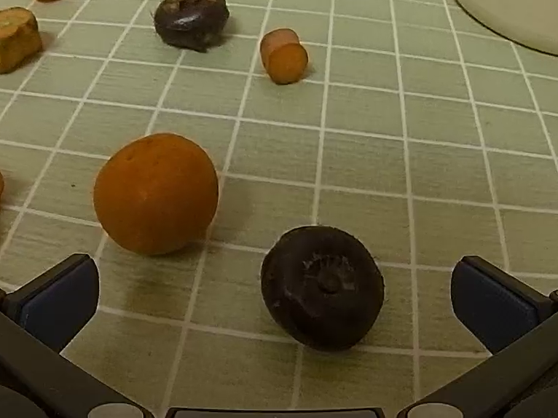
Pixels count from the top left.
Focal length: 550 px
Would it be a mistake to describe the dark round fruit at (322, 296) as being to the left of the big orange at (156, 194) in this photo? yes
Which vertical rule-of-thirds line is the big orange at (156, 194) nearer to: left or right? left
Using only one horizontal arrow key, which one, right or left, walks a crosshair from the cut stub at (7, 38) onto the dark round fruit at (322, 296)? right
